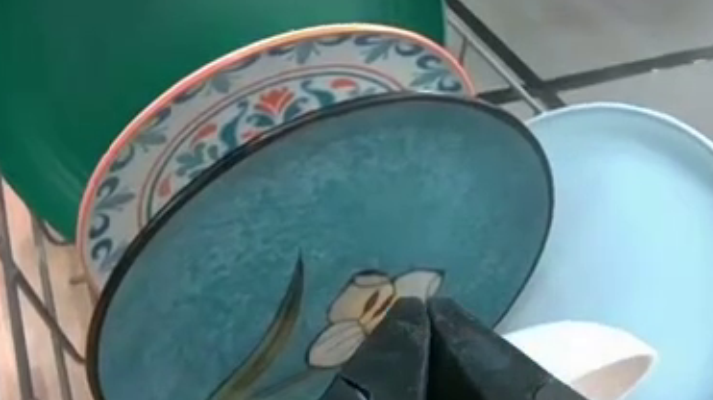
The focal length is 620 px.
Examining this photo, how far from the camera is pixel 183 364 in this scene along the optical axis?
237 millimetres

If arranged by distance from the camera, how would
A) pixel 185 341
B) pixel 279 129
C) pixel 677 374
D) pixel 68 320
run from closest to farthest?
pixel 279 129 → pixel 185 341 → pixel 677 374 → pixel 68 320

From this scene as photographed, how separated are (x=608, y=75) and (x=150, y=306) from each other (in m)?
2.226

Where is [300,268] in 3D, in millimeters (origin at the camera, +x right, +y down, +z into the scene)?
(-21, 26, 242)

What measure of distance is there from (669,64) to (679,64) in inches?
1.62

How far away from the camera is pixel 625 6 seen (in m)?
2.547

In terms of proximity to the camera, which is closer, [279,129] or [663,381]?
[279,129]

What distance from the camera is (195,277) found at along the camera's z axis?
0.709 ft

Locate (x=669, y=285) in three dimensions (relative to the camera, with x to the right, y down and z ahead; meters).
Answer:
(0.150, 0.041, 0.291)

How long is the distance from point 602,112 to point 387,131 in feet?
0.524

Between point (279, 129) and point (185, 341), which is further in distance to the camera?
point (185, 341)

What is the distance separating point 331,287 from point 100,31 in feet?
0.555

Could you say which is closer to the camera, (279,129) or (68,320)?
(279,129)

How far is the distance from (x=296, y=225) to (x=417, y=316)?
136mm

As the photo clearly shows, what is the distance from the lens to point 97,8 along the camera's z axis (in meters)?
0.304

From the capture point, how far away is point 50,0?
11.56 inches

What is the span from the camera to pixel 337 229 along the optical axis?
241 millimetres

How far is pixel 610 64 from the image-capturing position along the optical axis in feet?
7.323

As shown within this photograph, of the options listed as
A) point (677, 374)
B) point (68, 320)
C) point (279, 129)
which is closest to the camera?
point (279, 129)

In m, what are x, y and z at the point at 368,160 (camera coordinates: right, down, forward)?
(0.004, -0.014, 0.226)

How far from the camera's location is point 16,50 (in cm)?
29.5

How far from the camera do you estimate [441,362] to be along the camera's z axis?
0.280 ft
